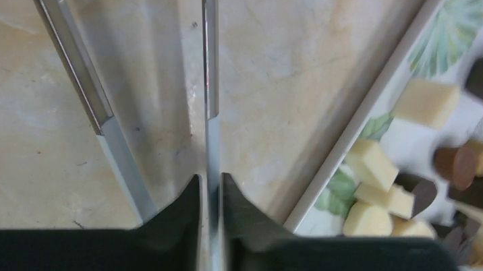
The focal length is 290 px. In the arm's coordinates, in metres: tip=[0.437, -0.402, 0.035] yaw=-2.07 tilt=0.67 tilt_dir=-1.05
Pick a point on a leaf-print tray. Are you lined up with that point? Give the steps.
Leaf-print tray: at (447, 39)
Spot straight below the gripper: (202, 171)
Offset right in the picture ≈ 0.163 m
Offset up in the picture ≈ 0.072 m
Picture right, in the arm's axes = (cos(yaw), sin(yaw)) = (cos(-2.07), sin(-2.07)) = (-0.479, -0.878)
Picture up, in the arm's axes = (-sin(yaw), cos(yaw)) = (0.878, -0.479)
Move = offset right × picture right + offset up × picture up = 0.163 × (-0.479, -0.878) + 0.072 × (0.878, -0.479) = (-0.015, -0.178) m
Target = tip + move = (0.437, -0.402) + (-0.015, -0.178) = (0.422, -0.580) m
Distance to move = √((-0.015)² + (-0.178)²) = 0.179 m
Lined up (within 0.02 m)? 0.179 ≥ 0.02, so no
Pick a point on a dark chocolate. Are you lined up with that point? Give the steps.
Dark chocolate: at (479, 79)
Spot straight below the gripper: (202, 171)
Offset right in the picture ≈ 0.189 m
Offset up in the picture ≈ 0.046 m
Picture right, in the arm's axes = (cos(yaw), sin(yaw)) = (cos(-2.07), sin(-2.07)) = (-0.479, -0.878)
Picture up, in the arm's axes = (-sin(yaw), cos(yaw)) = (0.878, -0.479)
Move = offset right × picture right + offset up × picture up = 0.189 × (-0.479, -0.878) + 0.046 × (0.878, -0.479) = (-0.050, -0.188) m
Target = tip + move = (0.437, -0.402) + (-0.050, -0.188) = (0.387, -0.590) m
Distance to move = √((-0.050)² + (-0.188)²) = 0.195 m
Lined up (within 0.02 m)? 0.195 ≥ 0.02, so no
